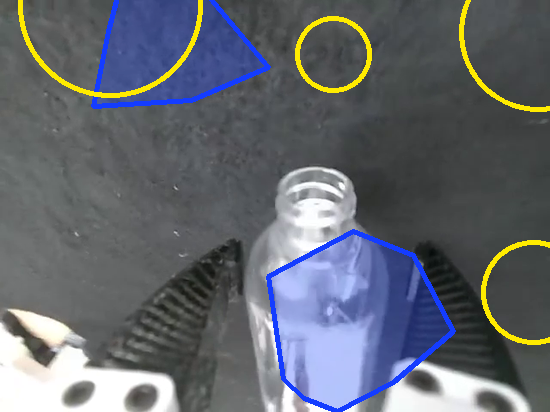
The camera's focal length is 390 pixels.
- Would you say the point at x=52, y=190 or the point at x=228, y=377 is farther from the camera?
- The point at x=228, y=377
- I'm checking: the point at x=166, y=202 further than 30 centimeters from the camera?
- No
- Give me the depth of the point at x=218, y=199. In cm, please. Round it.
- 14 centimeters
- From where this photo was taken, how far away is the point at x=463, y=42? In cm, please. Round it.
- 9 centimeters
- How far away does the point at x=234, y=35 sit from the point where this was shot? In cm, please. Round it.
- 10 centimeters
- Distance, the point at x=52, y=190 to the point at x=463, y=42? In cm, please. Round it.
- 15 centimeters
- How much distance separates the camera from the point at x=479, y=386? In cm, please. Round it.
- 7 centimeters
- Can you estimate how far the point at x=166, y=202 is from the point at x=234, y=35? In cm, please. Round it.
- 7 centimeters
